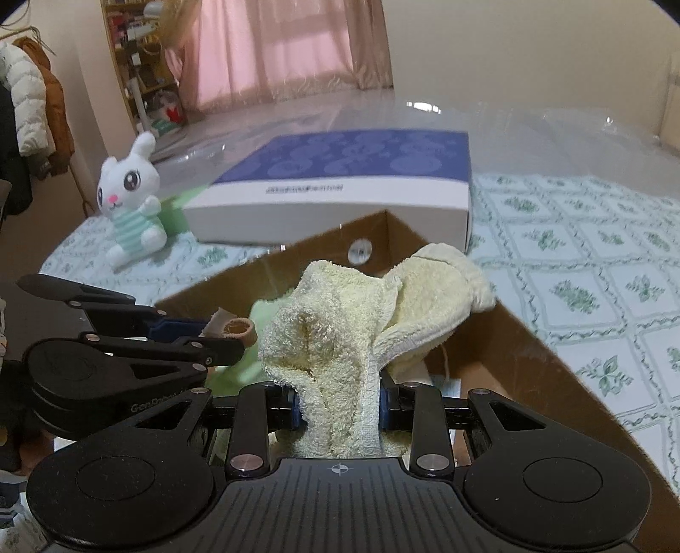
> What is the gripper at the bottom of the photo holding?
A cream towel
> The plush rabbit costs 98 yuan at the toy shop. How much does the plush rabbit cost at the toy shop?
98 yuan
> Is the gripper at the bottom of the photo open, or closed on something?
Closed on something
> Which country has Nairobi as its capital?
Kenya
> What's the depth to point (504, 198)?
14.6 inches.
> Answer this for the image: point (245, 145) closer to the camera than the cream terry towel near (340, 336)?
No.
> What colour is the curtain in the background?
The curtain is pink.
